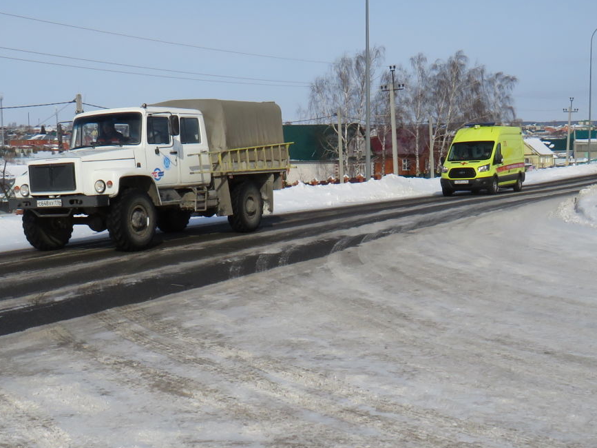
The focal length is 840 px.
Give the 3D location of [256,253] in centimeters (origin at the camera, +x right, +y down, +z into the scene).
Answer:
(-72, 52, 1450)

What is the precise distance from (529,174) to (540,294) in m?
49.1

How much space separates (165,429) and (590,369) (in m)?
3.41

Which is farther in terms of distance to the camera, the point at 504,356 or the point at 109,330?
the point at 109,330

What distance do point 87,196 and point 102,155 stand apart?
0.90 m

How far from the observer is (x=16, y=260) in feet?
48.0

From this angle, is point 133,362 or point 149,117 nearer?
point 133,362

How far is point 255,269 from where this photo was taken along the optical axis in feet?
41.6

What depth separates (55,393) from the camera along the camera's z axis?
6.20 m

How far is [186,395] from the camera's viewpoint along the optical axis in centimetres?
609

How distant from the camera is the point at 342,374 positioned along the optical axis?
261 inches

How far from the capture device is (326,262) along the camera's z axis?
1334 centimetres

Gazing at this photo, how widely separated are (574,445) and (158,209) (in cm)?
1356

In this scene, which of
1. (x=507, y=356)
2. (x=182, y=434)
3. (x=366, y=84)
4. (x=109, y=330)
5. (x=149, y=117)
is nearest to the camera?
(x=182, y=434)

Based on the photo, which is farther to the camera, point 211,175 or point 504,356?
point 211,175

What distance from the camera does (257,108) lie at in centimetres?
1955

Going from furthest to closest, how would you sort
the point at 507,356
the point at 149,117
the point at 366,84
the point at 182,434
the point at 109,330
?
the point at 366,84 → the point at 149,117 → the point at 109,330 → the point at 507,356 → the point at 182,434

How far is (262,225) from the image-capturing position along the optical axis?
66.4 feet

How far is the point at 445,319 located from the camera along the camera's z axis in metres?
8.74

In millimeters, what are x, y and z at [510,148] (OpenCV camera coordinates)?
(8745, -3094, 34908)

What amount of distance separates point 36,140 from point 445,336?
2023 inches

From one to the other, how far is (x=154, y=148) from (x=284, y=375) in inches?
390

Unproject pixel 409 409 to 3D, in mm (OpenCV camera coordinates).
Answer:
(749, 1250, 5678)
